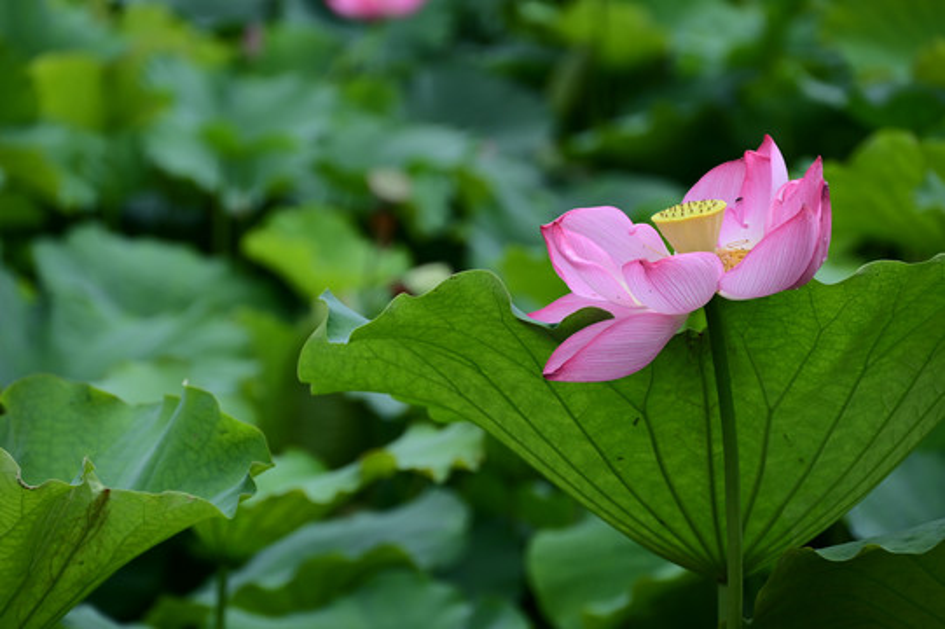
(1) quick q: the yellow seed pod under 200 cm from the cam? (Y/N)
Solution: Y
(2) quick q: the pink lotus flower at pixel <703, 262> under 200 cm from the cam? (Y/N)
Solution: Y
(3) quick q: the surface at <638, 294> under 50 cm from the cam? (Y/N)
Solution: N
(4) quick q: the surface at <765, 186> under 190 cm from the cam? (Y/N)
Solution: Y
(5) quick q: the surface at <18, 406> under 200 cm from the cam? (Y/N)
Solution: Y
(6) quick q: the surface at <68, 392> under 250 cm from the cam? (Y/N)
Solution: Y
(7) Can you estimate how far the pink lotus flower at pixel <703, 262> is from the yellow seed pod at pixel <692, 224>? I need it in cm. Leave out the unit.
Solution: 5.4
